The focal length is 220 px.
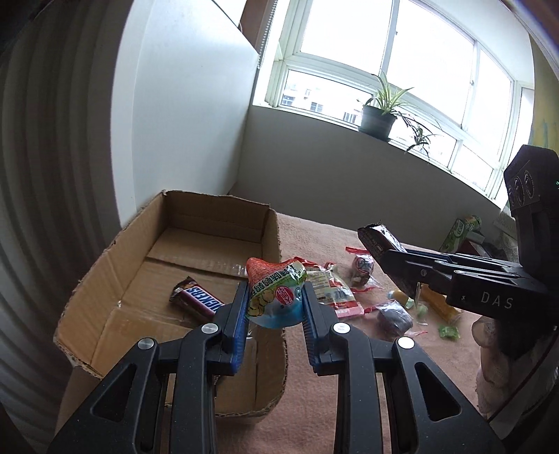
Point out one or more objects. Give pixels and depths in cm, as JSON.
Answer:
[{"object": "rounded snack pouch", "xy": [274, 293], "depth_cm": 10.2}, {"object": "cardboard box", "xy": [196, 224], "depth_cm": 30.7}]

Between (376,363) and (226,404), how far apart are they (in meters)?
0.135

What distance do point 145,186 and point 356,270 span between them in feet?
1.029

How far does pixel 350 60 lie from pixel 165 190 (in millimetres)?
1578

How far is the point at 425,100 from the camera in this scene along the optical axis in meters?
1.154

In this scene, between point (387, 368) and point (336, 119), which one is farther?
point (336, 119)

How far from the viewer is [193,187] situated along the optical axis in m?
0.420

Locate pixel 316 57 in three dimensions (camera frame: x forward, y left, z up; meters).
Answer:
(1.092, -0.283, 1.196)

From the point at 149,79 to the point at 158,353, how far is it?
25.8cm

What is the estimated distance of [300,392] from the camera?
6.03 inches

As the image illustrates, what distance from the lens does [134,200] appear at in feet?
0.707

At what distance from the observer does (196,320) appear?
189 millimetres

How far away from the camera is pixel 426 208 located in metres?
0.831

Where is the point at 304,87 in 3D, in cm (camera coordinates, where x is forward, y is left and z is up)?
(125.9, -20.5, 101.6)

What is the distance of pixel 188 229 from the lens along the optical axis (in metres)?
0.309

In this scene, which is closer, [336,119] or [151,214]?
[151,214]

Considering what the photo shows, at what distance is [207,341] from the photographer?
70 mm

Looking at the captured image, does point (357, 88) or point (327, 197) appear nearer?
point (327, 197)
